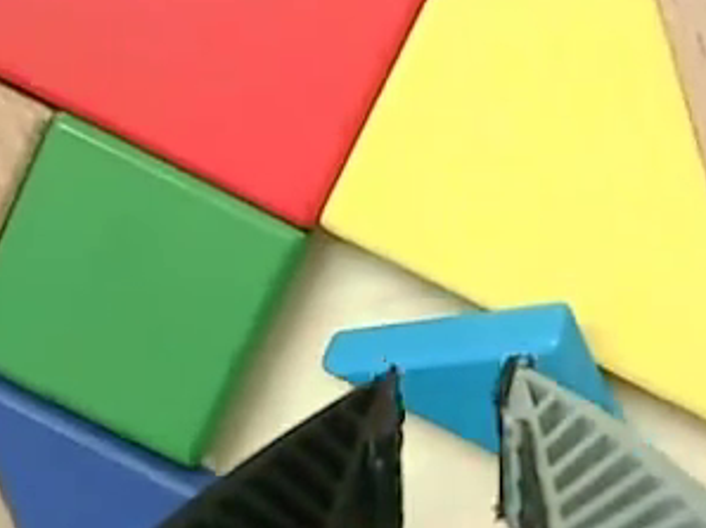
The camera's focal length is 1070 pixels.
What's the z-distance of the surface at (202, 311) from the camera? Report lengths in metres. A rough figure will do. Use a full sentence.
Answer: Along the camera's viewing axis, the surface at (202, 311) is 0.14 m out.
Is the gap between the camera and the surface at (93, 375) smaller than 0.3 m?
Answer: yes
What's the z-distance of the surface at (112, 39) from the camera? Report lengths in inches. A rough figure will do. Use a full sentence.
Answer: From where the picture was taken, the surface at (112, 39) is about 5 in away.
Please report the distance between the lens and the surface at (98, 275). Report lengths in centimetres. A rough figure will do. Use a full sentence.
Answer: The distance from the camera to the surface at (98, 275) is 14 cm.
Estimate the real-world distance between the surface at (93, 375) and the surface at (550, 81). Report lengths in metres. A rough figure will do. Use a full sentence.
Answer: The estimated distance from the surface at (550, 81) to the surface at (93, 375) is 0.07 m.
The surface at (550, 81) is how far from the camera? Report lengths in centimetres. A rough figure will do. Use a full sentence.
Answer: The estimated depth of the surface at (550, 81) from the camera is 13 cm.
